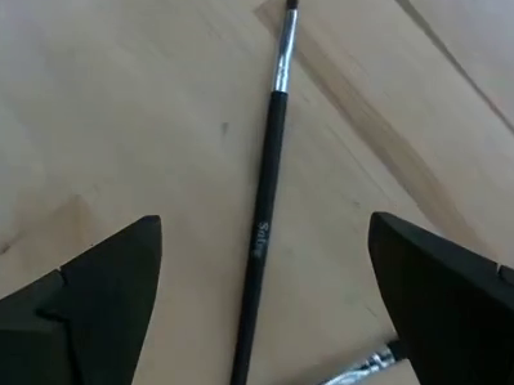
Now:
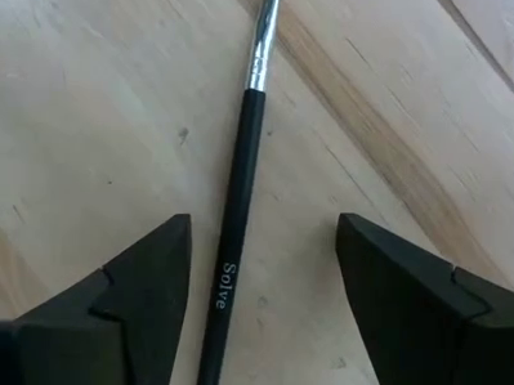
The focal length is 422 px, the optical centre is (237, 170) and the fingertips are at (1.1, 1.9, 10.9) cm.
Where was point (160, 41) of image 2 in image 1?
[206, 57]
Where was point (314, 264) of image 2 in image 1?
[329, 225]
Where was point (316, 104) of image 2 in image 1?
[325, 102]
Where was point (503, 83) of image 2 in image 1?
[467, 84]
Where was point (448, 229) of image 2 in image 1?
[434, 200]
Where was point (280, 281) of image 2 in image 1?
[301, 238]
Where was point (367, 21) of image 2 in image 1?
[364, 39]
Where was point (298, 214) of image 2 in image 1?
[314, 184]
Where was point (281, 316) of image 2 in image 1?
[303, 264]
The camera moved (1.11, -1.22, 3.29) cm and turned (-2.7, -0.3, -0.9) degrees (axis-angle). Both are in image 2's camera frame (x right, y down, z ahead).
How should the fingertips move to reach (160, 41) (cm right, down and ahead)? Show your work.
Match in image 1: (206, 57)
Lens distortion: small
With the camera's turn undone = (206, 57) rotated by (2.7, 0.3, 0.9) degrees = (210, 35)
Shift in x = 210 - 160 = 50 px
Pixels from centre = 210 - 237 = -27 px
Depth = (focal length * move right - pixels from centre * move ahead) / shift = (422 * 1.11 - (-27) * 3.29) / 50 = (468.42 - (-88.83)) / 50 = 557.25 / 50 = 11.1 cm
Right of the camera = (x - centre x) * depth / focal length = (160 - 237) * 11.1 / 422 = -2.0 cm
Down from the camera = (y - centre y) * depth / focal length = (41 - 170) * 11.1 / 422 = -3.4 cm
From the fingertips = (right, down, depth) - fingertips = (-2.0, -3.4, 11.1) - (1.1, 1.9, 10.9) = (-3.1, -5.3, 0.2) cm
Between the fingers? no
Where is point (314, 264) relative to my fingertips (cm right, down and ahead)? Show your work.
Match in image 1: (329, 225)
Lens distortion: small
With the camera's turn undone = (329, 225) rotated by (2.7, 0.3, 0.9) degrees = (330, 206)
Shift in y = 206 - 264 = -58 px
Pixels from centre = 206 - 170 = 36 px
Depth = (focal length * move down - pixels from centre * move ahead) / shift = (422 * (-1.22) - 36 * 3.29) / (-58) = (-514.84 - 118.44) / (-58) = -633.28 / (-58) = 10.9 cm
Right of the camera = (x - centre x) * depth / focal length = (314 - 237) * 10.9 / 422 = 2.0 cm
Down from the camera = (y - centre y) * depth / focal length = (264 - 170) * 10.9 / 422 = 2.4 cm
From the fingertips = (right, down, depth) - fingertips = (2.0, 2.4, 10.9) - (1.1, 1.9, 10.9) = (0.9, 0.5, 0.0) cm
Between the fingers? yes
